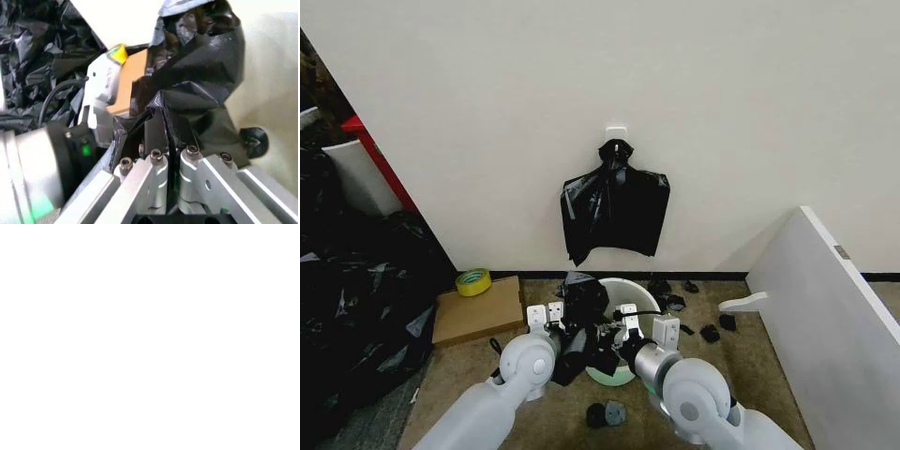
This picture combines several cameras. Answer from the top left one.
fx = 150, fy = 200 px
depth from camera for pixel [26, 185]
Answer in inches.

It's about 5.5 inches away.

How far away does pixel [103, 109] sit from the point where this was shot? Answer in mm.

Pixel [103, 109] sits about 200 millimeters away.

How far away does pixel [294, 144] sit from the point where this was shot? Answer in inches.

I'd estimate 13.8 inches.

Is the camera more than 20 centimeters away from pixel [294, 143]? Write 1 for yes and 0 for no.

1

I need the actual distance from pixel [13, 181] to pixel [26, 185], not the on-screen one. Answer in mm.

Around 11 millimeters.

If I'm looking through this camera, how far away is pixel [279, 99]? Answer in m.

The camera is 0.384 meters from pixel [279, 99].

